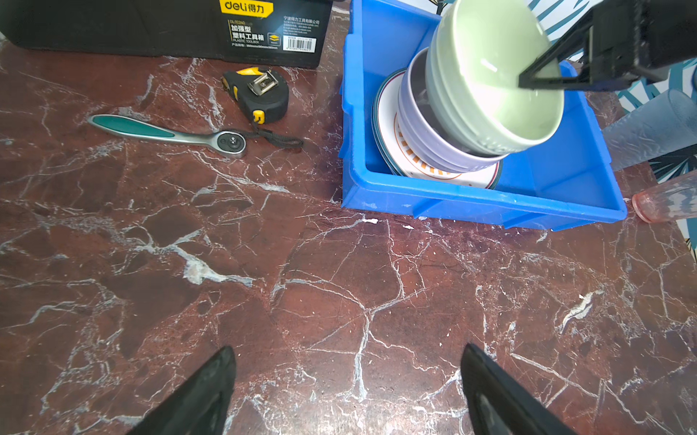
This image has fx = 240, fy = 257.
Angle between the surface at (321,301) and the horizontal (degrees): 0
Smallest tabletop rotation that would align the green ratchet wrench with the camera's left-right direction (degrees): 4
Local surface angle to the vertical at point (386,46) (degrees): 1
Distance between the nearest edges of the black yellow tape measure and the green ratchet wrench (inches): 1.0
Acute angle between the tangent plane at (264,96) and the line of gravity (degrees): 85
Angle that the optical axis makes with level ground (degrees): 66
